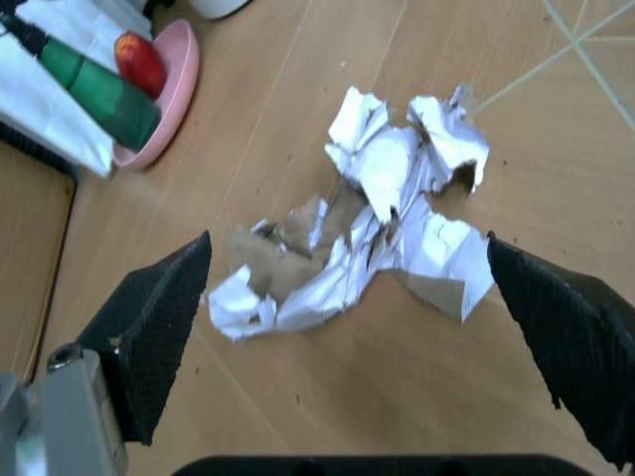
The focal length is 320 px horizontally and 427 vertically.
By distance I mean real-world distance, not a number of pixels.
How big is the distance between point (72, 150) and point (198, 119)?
259mm

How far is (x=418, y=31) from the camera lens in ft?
0.929

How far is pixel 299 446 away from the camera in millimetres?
235

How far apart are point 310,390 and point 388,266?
9.1cm

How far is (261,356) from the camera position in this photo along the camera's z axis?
0.914ft

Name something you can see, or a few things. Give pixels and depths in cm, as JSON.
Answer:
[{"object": "crumpled white paper wad", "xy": [377, 228], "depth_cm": 21.4}]

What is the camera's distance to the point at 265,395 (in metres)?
0.264

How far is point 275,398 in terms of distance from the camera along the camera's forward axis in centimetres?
25.8

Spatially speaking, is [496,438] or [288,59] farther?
[288,59]

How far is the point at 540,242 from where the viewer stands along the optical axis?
0.187m

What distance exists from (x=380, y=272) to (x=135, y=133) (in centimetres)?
45.5

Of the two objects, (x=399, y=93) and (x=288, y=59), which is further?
(x=288, y=59)

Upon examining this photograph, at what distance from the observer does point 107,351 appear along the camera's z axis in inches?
2.68

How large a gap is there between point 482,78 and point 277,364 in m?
0.230

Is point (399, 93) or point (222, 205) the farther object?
point (222, 205)

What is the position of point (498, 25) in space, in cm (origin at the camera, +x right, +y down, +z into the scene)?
(14.0, -12.3, 24.2)

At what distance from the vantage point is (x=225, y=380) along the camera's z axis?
293 mm

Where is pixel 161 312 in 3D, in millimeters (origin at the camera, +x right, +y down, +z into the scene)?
(-40, 14, 84)
